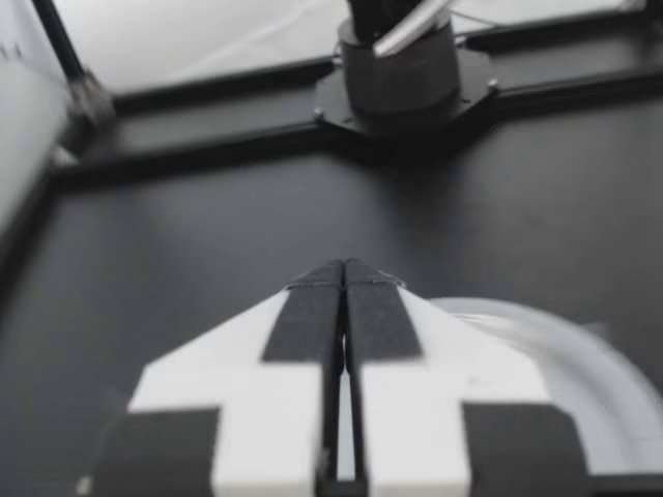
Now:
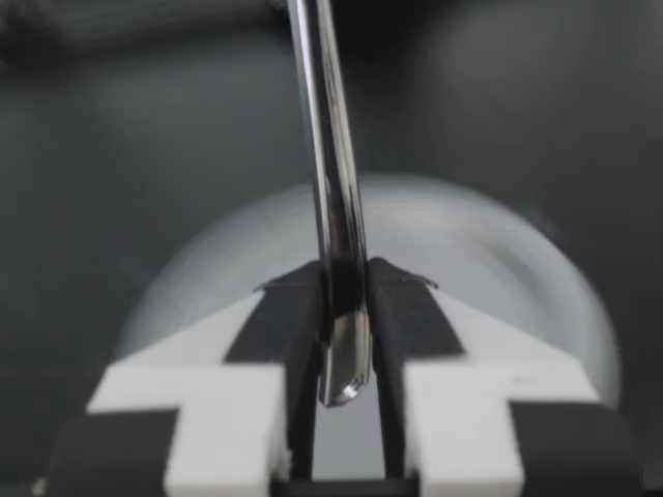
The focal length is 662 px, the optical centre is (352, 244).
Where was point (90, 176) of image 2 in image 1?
[189, 305]
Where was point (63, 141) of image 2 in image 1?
[166, 275]
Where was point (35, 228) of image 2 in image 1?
[139, 349]
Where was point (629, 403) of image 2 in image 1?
out of view
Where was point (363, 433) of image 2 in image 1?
out of view
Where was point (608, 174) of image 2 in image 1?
out of view
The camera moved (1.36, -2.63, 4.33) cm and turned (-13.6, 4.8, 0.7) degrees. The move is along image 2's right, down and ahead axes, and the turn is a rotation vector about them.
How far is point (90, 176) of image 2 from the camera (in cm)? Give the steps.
Match in image 1: (189, 305)
Lens distortion: small
With the camera's turn undone = (189, 305) rotated by (13.6, -4.8, -0.7) degrees = (127, 149)
Disparity in x = 127 − 90 = 37 px
Pixels from centre = 127 − 352 = -225 px
Depth = (focal length × move right − pixels from centre × move ahead) ÷ disparity = (662 × 1.36 − (-225) × 4.33) ÷ 37 = (900.32 − (-974.25)) ÷ 37 = 1874.57 ÷ 37 = 50.7 cm
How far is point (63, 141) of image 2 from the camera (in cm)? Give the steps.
Match in image 1: (166, 275)
Lens distortion: small
With the camera's turn undone = (166, 275) rotated by (13.6, -4.8, -0.7) degrees = (100, 118)
Disparity in x = 100 − 63 = 37 px
Pixels from centre = 100 − 352 = -252 px
Depth = (focal length × move right − pixels from centre × move ahead) ÷ disparity = (662 × 1.36 − (-252) × 4.33) ÷ 37 = (900.32 − (-1091.16)) ÷ 37 = 1991.48 ÷ 37 = 53.8 cm
